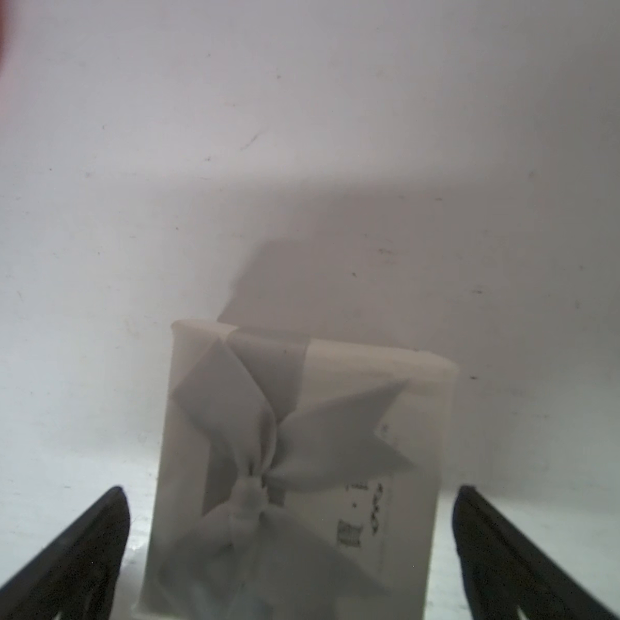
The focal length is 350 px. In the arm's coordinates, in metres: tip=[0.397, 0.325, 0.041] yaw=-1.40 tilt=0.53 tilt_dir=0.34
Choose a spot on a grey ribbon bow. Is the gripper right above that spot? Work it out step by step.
Grey ribbon bow: pixel (254, 472)
Spot straight below the gripper: (293, 505)
Offset right in the picture ≈ -0.008 m
Offset up in the picture ≈ 0.014 m
Picture right, in the arm's axes = (cos(yaw), sin(yaw)) = (cos(-1.40), sin(-1.40)) = (0.170, -0.985)
Picture up, in the arm's axes = (-sin(yaw), cos(yaw)) = (0.985, 0.170)
Move = offset right · picture right + offset up · picture up = -0.008 · (0.170, -0.985) + 0.014 · (0.985, 0.170) = (0.012, 0.010) m
Goal = tip + move = (0.397, 0.325) + (0.012, 0.010) = (0.409, 0.335) m
Length of the move = √(0.012² + 0.010²) = 0.016 m
Lined up (within 0.02 m)? 0.016 < 0.02, so yes
